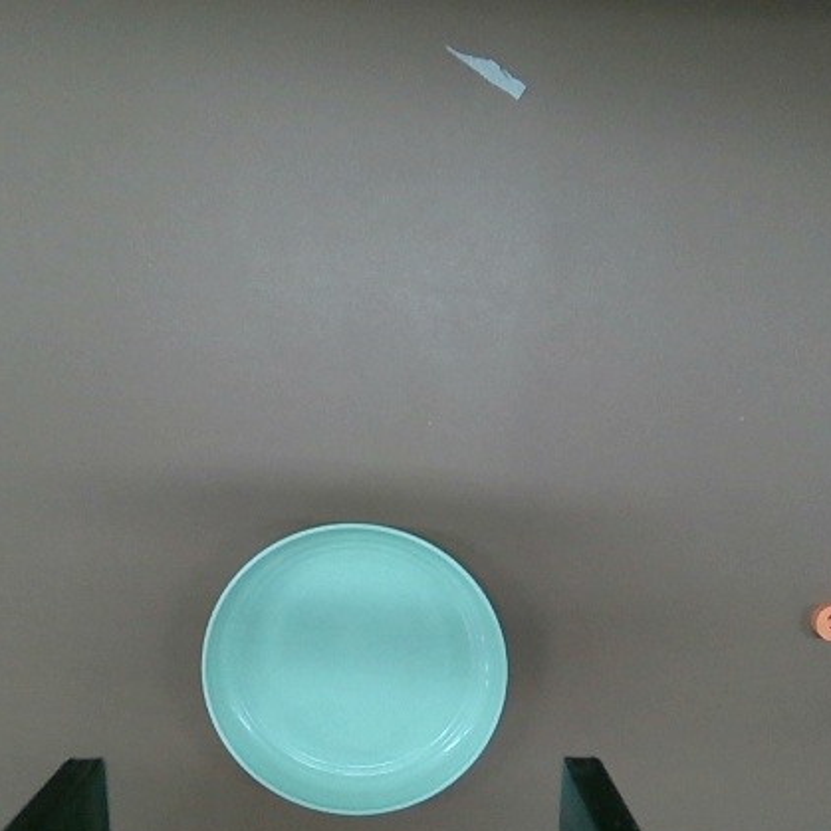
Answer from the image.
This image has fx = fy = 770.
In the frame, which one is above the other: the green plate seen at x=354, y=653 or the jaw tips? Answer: In the frame, the green plate seen at x=354, y=653 is above the jaw tips.
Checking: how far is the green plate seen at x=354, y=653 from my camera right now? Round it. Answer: Roughly 52 centimetres from the viewpoint.
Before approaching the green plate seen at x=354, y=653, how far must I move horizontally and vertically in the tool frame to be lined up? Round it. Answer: The gripper should go 1 centimetre to the left and 8 centimetres down.
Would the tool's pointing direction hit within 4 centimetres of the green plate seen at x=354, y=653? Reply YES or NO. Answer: NO
